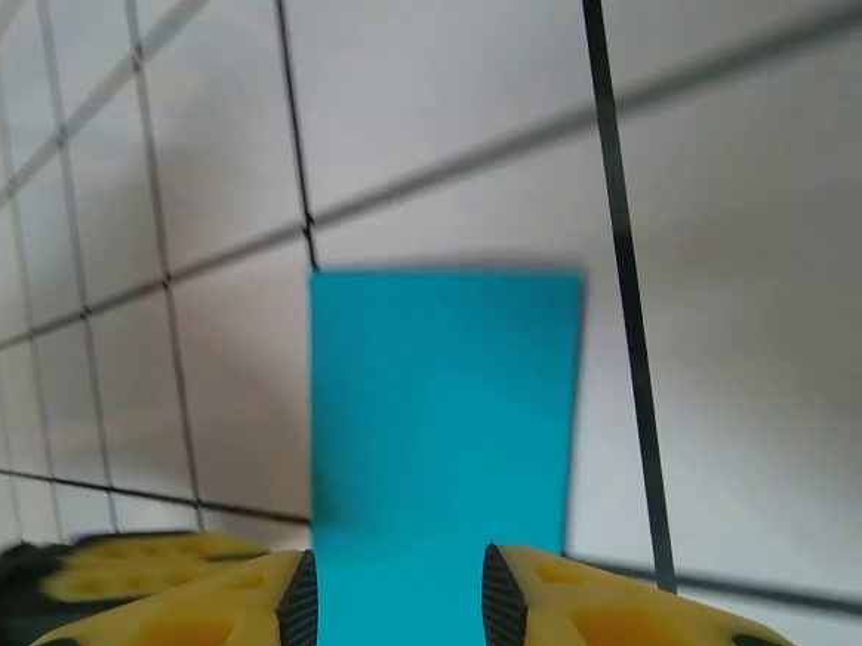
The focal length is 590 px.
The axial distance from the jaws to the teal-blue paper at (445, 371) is 7.4 centimeters.
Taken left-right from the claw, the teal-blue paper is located 1.3 centimeters right.
